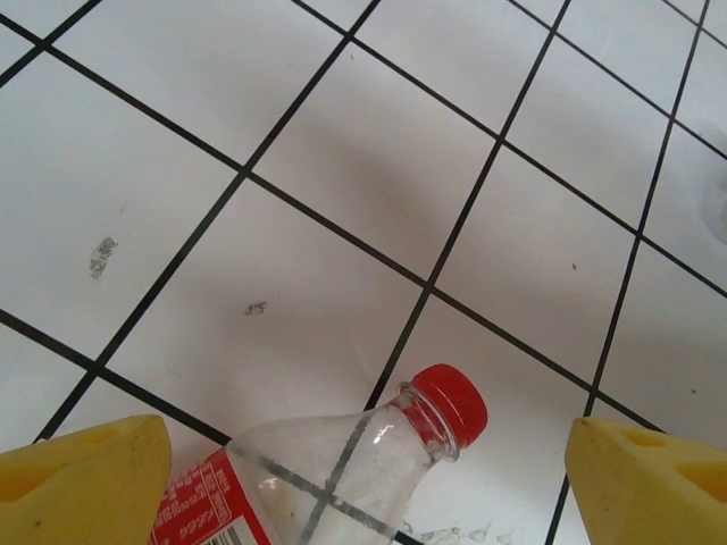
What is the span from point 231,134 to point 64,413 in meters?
0.131

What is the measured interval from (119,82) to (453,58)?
0.572 ft

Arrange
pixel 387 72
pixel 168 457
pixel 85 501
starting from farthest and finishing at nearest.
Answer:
pixel 387 72
pixel 168 457
pixel 85 501

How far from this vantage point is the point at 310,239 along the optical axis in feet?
0.663

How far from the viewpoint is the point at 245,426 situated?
0.174 meters

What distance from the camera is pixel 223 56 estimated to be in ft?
0.703

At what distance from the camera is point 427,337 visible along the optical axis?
205 mm

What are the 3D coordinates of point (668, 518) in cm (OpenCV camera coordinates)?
(4.4, 3.5, 6.4)

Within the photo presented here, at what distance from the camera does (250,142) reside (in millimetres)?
206

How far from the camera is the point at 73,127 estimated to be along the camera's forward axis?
7.31 inches

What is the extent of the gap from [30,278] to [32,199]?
32 mm

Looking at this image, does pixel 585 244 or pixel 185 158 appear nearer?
pixel 185 158

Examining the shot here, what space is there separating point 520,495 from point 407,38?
0.790 feet

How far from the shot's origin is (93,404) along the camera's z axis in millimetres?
162

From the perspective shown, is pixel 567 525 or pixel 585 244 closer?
pixel 567 525

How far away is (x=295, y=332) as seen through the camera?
18.9 cm

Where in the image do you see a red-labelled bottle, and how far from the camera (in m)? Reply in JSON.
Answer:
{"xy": [329, 466], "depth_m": 0.179}

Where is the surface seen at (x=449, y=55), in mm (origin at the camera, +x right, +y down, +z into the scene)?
(50, -126, 255)
